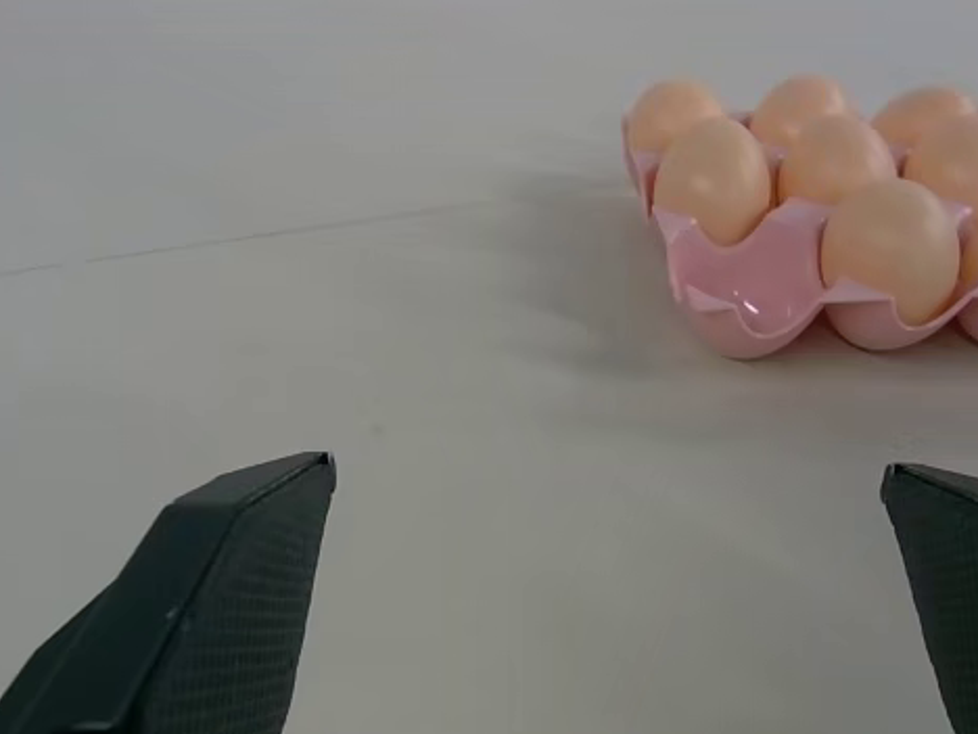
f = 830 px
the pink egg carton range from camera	25.4 cm
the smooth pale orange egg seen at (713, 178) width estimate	3.9 cm
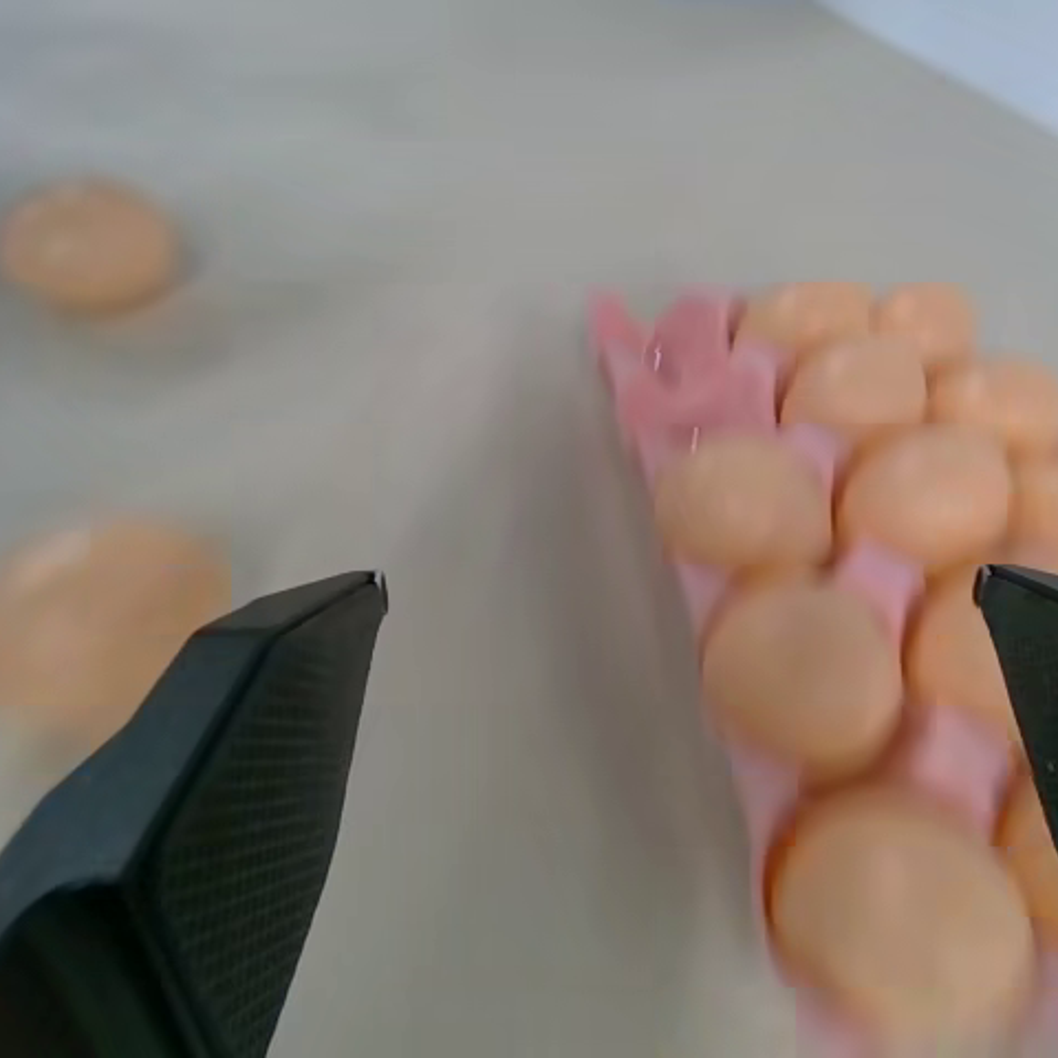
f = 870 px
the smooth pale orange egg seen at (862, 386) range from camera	24.9 cm
